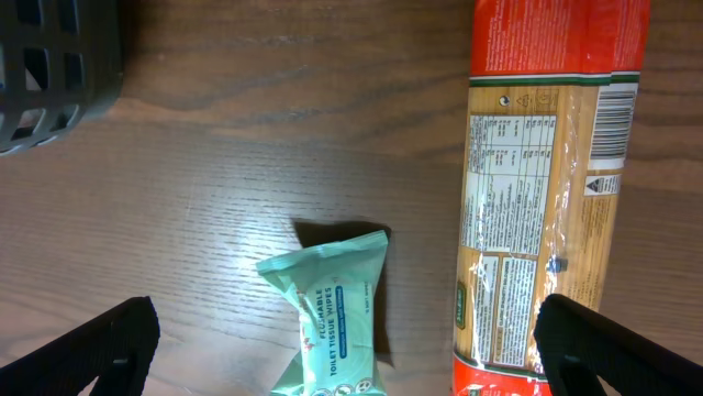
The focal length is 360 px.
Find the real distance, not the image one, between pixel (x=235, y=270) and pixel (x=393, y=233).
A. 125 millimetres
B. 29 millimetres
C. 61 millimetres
A
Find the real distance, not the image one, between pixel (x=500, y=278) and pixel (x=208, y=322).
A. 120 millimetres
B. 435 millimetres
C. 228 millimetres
C
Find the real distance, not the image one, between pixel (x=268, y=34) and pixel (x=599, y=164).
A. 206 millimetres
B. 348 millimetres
A
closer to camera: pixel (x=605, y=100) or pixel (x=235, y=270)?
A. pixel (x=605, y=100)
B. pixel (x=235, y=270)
A
